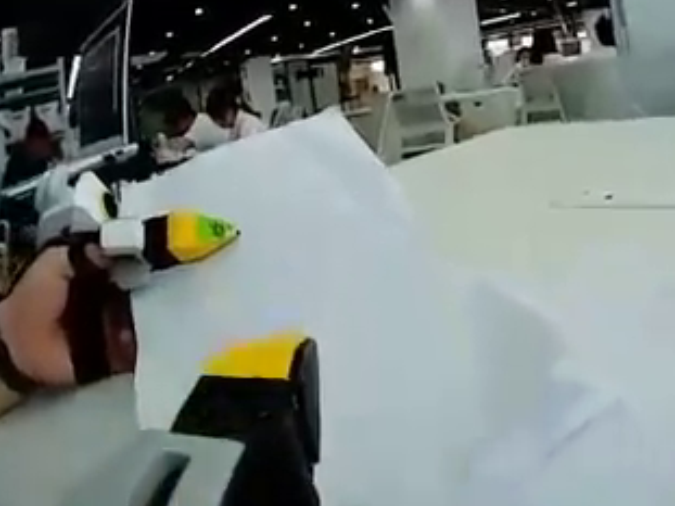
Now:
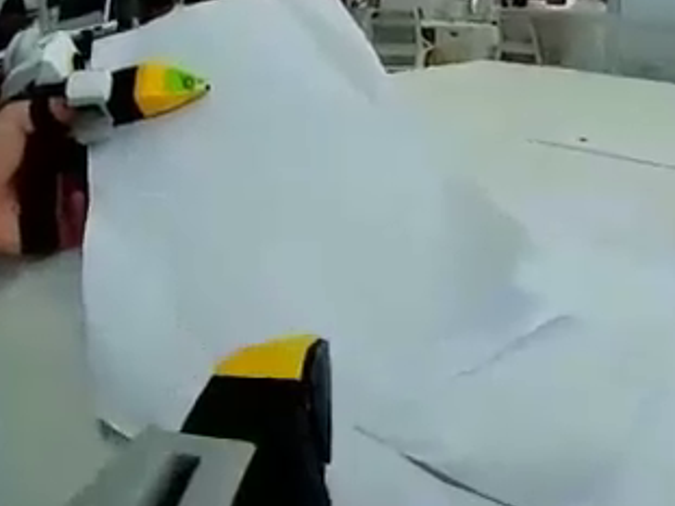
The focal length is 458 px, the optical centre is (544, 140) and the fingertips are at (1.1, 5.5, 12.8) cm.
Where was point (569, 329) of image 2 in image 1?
[601, 405]
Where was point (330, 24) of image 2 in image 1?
[342, 151]
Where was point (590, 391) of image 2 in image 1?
[622, 466]
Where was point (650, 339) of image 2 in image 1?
out of view
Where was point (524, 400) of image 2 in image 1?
[556, 485]
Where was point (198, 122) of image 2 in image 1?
[231, 262]
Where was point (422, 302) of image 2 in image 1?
[451, 401]
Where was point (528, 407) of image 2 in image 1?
[561, 491]
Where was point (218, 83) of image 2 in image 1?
[244, 226]
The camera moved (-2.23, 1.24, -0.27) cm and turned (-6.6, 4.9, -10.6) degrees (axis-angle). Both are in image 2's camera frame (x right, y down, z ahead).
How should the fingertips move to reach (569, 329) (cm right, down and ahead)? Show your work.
Same point in image 1: (601, 405)
Lens distortion: large, but it has little effect on this depth
With the camera's turn undone = (601, 405) rotated by (6.6, -4.9, 10.6) degrees = (518, 340)
Disparity in x = 518 - 569 = -51 px
Pixels from centre = 518 - 544 = -26 px
Depth = (focal length · move right - pixels from centre · move ahead) / disparity = (458 · (-2.23) - (-26) · (-0.27)) / (-51) = (-1021.34 - 7.02) / (-51) = -1028.36 / (-51) = 20.2 cm
Right of the camera ≈ 1.2 cm
Down from the camera ≈ 8.8 cm
Offset = (right, down, depth) - fingertips = (1.2, 8.8, 20.2) - (1.1, 5.5, 12.8) = (0.1, 3.3, 7.4) cm
If I closed now, would that point be between the fingertips? no
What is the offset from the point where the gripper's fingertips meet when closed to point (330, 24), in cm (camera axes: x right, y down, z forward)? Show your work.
Same point in image 1: (342, 151)
Lens distortion: too large to triangulate
Estimated depth ≈ 27.1 cm
Right of the camera ≈ -14.0 cm
Down from the camera ≈ -7.6 cm
Offset = (right, down, depth) - fingertips = (-14.0, -7.6, 27.1) - (1.1, 5.5, 12.8) = (-15.1, -13.1, 14.3) cm
If I closed now, would that point be between the fingertips? no
